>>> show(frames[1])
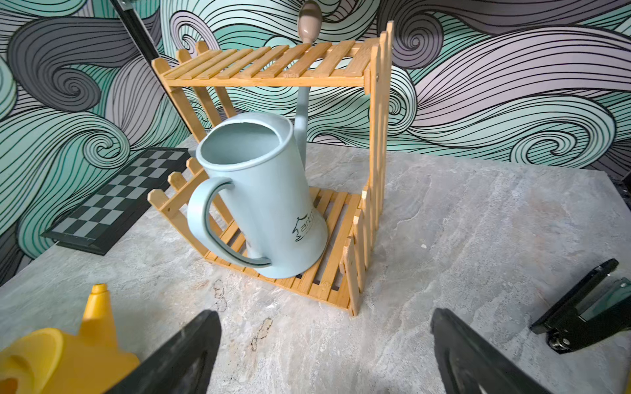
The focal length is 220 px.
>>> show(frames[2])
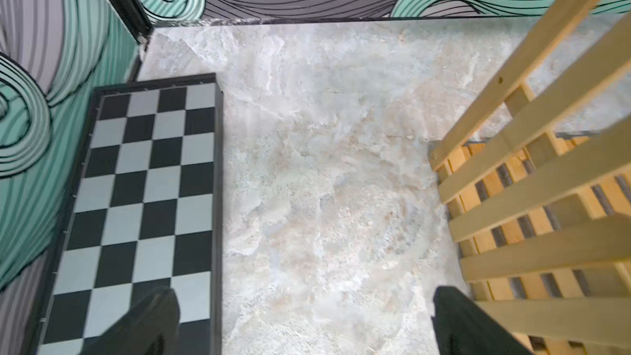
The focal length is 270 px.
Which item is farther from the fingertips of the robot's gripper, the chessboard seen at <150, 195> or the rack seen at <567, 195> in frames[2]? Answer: the chessboard
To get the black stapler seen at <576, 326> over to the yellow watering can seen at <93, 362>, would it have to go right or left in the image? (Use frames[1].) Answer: left
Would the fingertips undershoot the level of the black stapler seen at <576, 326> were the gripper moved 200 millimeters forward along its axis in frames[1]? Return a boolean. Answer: false
